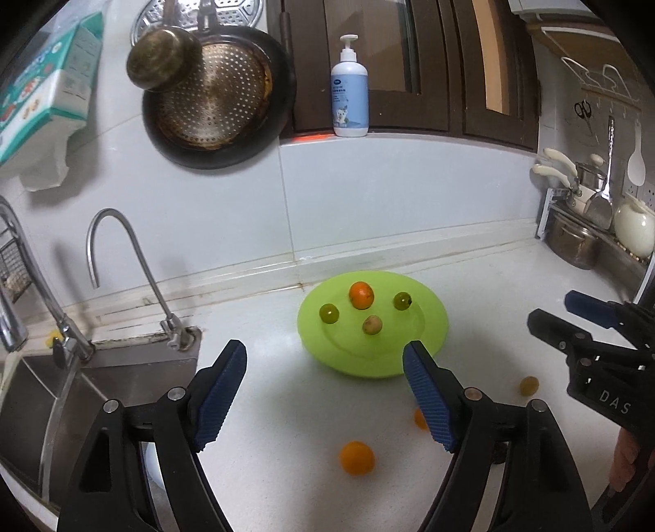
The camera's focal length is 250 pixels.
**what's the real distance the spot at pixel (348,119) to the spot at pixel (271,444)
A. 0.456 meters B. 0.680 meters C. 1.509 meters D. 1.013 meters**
A

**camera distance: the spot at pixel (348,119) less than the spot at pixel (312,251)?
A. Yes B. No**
A

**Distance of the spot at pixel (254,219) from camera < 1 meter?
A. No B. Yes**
B

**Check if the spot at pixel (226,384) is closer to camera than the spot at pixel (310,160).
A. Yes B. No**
A

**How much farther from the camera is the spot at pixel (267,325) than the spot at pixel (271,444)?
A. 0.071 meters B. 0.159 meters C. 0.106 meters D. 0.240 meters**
B

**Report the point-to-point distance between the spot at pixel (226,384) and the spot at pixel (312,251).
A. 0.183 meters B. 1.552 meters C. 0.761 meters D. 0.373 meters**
D

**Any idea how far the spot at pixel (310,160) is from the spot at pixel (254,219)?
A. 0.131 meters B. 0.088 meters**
A

